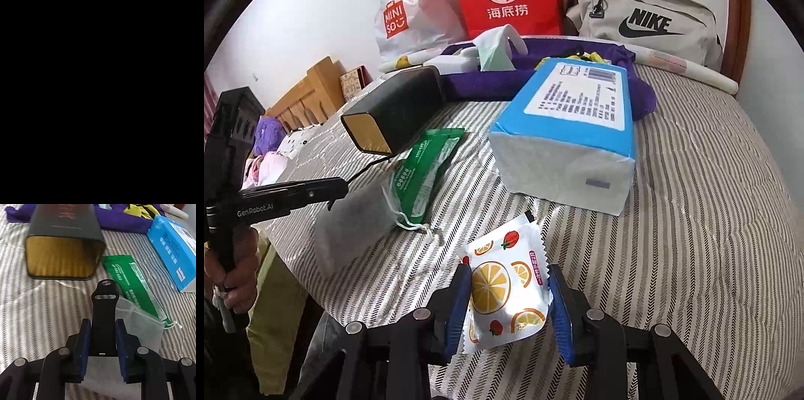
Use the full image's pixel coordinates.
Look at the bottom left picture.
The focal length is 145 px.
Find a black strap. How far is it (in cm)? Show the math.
Pixel: (105, 311)
Endpoints: (92, 317), (115, 318)
Apparent size = sqrt((115 - 92)^2 + (318 - 317)^2) = 23 px
Real size ≈ 1.9 cm
Depth = focal length * real size / apparent size = 145 * 1.9 / 23 = 12.0 cm
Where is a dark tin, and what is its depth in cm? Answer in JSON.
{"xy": [64, 236], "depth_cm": 12.0}
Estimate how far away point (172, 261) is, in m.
0.23
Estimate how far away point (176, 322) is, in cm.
18.8
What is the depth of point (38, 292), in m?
0.15
